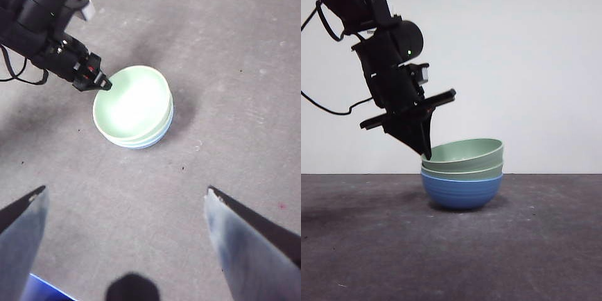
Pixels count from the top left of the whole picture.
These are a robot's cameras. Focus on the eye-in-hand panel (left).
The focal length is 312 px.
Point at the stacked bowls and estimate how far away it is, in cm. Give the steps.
Pixel: (134, 109)
Edge pixels: (105, 137), (165, 78)
Size in pixels = √((165 − 105)² + (137 − 78)²) = 84 px
Physical size ≈ 13.9 cm
Depth = focal length × physical size / size in pixels = 312 × 13.9 / 84 = 51.6 cm
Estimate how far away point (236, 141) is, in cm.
53.3
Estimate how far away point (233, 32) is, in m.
0.659
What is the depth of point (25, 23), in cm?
38.8
